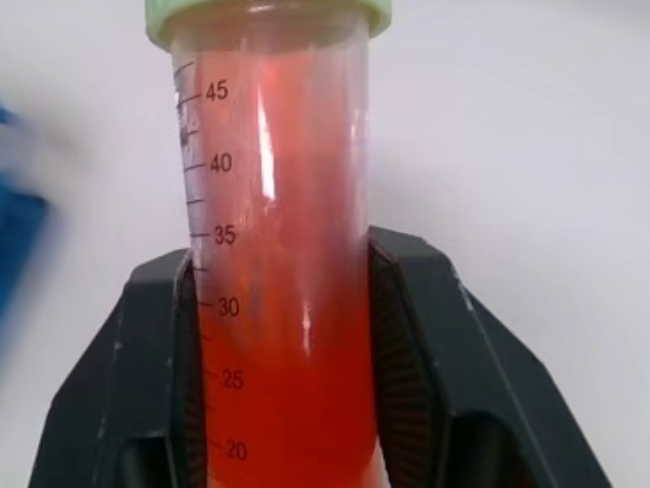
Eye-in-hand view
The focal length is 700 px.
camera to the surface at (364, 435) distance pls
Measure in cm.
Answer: Roughly 9.9 centimetres.
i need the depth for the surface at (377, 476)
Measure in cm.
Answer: Roughly 10.2 centimetres.
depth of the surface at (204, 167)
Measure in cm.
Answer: Roughly 9.2 centimetres.
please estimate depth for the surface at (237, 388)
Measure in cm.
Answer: Roughly 9.4 centimetres.
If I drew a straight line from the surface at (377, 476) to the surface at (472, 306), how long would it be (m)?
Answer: Roughly 0.033 metres.
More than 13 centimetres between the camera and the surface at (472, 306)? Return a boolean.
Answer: False
